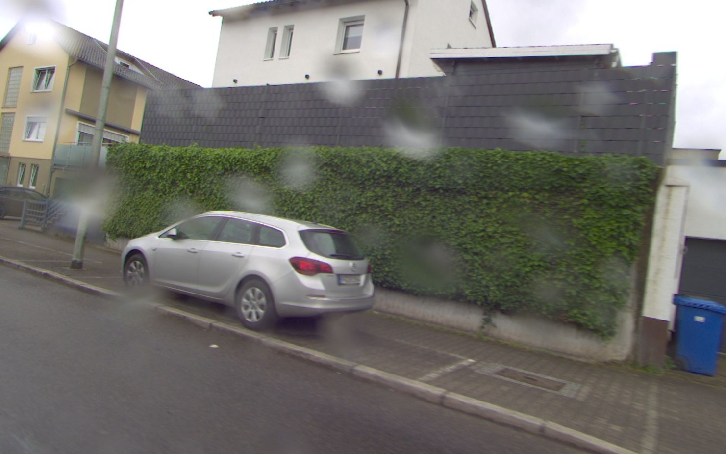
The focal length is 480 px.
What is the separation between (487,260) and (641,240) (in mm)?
2340

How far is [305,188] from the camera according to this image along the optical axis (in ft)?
33.9

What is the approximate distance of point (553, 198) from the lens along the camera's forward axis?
7.70m

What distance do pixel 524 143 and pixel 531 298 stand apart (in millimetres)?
2721

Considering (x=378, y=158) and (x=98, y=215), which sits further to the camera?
(x=98, y=215)

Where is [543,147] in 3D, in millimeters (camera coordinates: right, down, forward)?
(3179, -1332, 8427)

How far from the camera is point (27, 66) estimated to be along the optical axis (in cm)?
2985

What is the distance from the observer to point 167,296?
311 inches

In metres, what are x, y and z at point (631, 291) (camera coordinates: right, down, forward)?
(4.08, 0.94, 7.20)

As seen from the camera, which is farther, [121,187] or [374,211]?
[121,187]

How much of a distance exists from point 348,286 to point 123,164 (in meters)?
10.2

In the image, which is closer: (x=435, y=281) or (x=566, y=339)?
(x=566, y=339)

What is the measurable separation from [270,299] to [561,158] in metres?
5.04

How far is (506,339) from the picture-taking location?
26.2 feet

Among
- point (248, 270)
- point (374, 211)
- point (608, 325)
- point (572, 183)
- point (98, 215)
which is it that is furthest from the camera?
point (98, 215)

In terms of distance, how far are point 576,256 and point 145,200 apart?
11.1 meters

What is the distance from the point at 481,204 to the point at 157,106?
10827mm

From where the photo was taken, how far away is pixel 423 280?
28.7 ft

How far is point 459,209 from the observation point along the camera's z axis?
845cm

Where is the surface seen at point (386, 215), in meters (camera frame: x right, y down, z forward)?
(0.46, -0.21, 9.22)

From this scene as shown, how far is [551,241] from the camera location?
7617 millimetres

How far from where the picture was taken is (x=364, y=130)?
1042 cm

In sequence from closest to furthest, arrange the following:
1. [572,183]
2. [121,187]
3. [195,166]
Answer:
1. [572,183]
2. [195,166]
3. [121,187]
